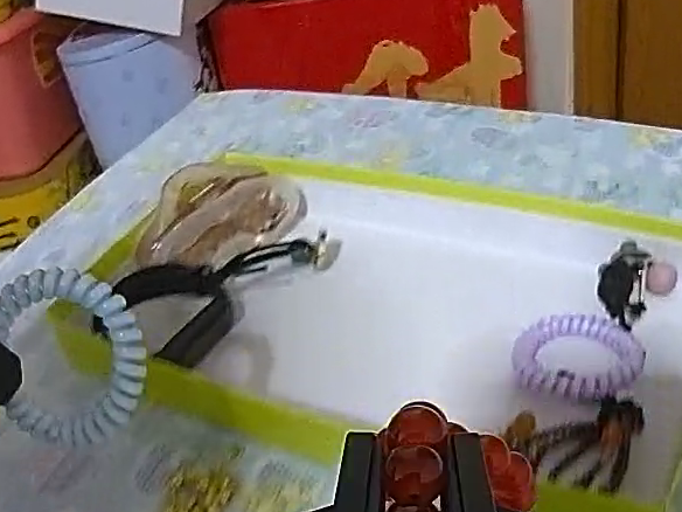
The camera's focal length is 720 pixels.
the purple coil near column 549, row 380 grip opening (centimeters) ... 5.4
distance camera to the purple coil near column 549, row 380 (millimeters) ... 278
